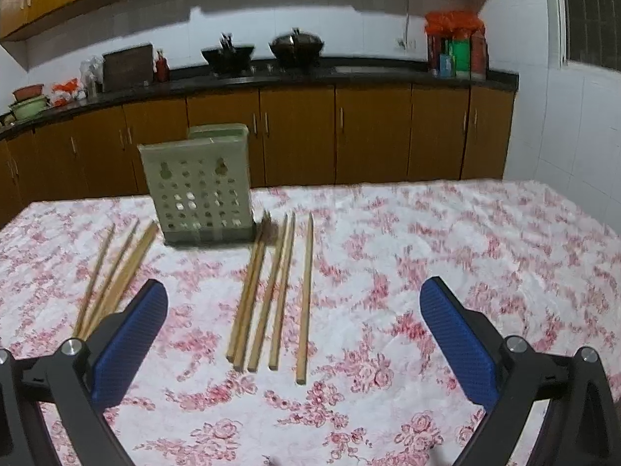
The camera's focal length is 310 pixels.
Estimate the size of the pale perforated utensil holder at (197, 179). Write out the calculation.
Real size ≈ 15.6 cm
Opposite edges: (192, 128), (200, 243)
Size in pixels = √((200 - 192)² + (243 - 128)²) = 115 px
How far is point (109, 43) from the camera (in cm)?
172.7
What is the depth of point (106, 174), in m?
1.57
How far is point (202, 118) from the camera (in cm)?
148.0
